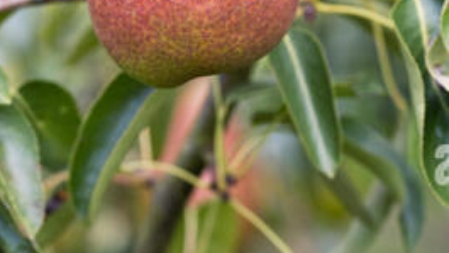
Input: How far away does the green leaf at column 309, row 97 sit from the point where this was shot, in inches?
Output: The green leaf at column 309, row 97 sits about 24.2 inches away.
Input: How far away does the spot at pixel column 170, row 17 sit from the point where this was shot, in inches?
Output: The spot at pixel column 170, row 17 sits about 20.3 inches away.
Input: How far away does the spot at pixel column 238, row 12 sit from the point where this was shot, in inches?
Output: The spot at pixel column 238, row 12 sits about 20.4 inches away.
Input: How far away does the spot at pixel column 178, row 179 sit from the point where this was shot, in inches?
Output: The spot at pixel column 178, row 179 sits about 27.8 inches away.
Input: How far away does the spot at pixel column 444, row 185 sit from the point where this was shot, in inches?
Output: The spot at pixel column 444, row 185 sits about 22.0 inches away.
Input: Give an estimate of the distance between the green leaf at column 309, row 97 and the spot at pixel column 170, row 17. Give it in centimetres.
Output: About 11.4 centimetres apart.
